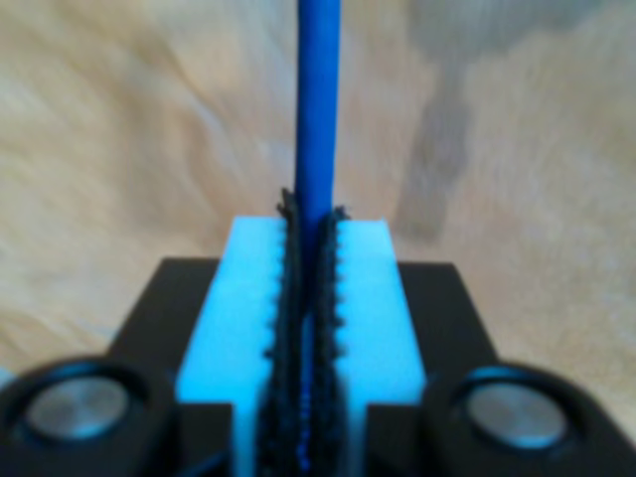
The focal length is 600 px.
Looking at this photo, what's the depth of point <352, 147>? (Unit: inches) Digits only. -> 6.1
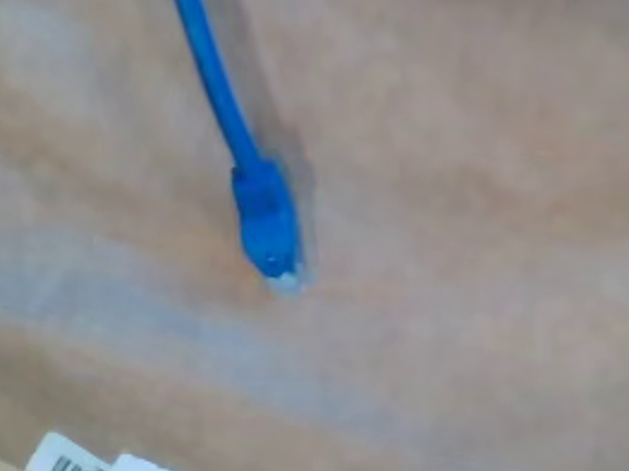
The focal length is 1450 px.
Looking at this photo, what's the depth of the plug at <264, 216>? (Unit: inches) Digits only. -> 14.3
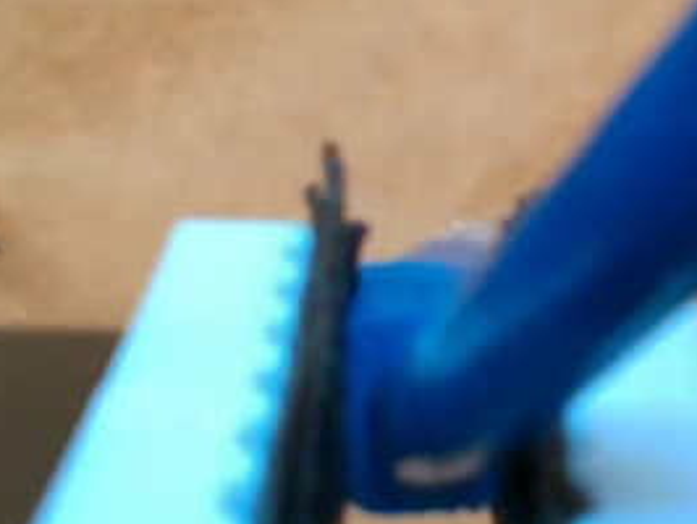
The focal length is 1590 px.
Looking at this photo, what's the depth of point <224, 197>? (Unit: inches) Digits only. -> 14.1
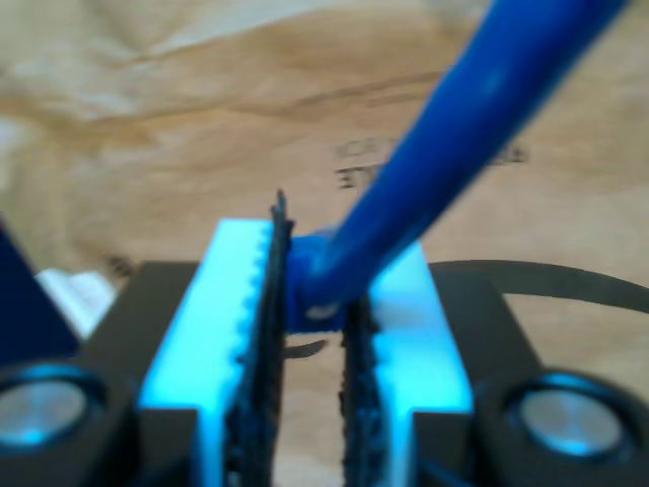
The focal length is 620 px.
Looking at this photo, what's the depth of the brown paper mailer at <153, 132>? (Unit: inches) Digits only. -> 12.3
